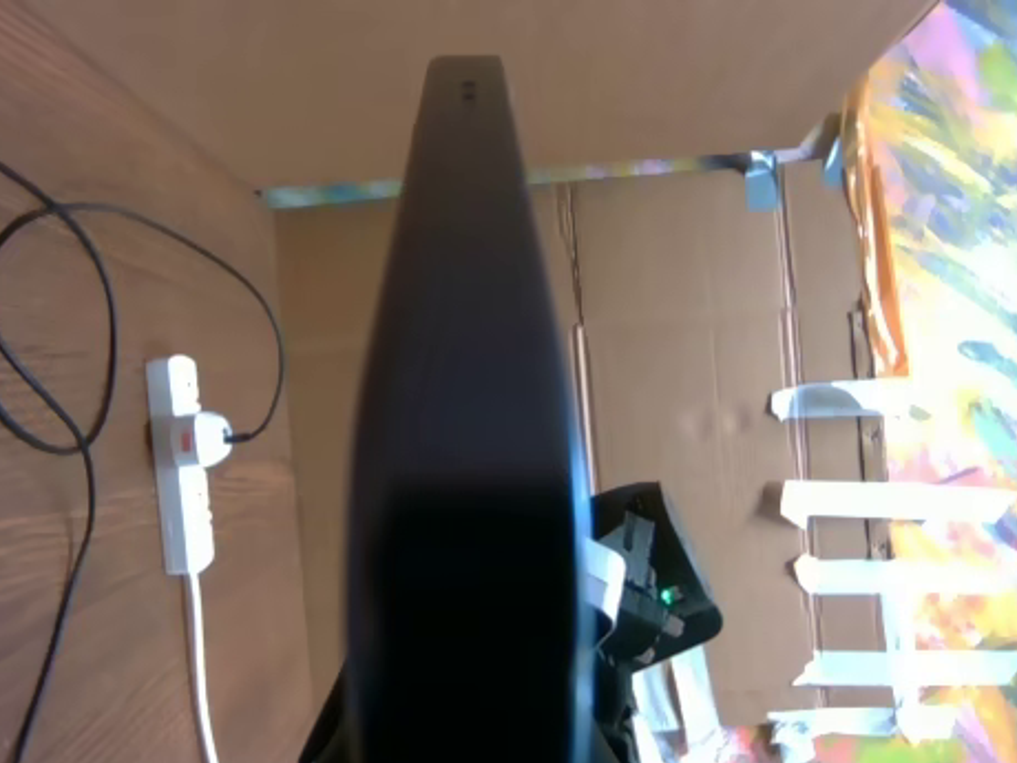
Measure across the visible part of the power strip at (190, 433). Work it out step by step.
Real size: about 20.7 cm
Edge pixels: (182, 356), (204, 567)
Size in pixels = sqrt((204 - 182)^2 + (567 - 356)^2) = 212 px
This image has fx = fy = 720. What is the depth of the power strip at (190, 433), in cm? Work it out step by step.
Distance from the camera = focal length * real size / size in pixels = 720 * 20.7 / 212 = 70.3 cm
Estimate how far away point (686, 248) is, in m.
1.057
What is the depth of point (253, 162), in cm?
90.3
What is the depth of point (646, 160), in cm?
101.3
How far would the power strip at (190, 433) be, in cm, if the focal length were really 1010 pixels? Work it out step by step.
Distance from the camera = focal length * real size / size in pixels = 1010 * 20.7 / 212 = 98.6 cm
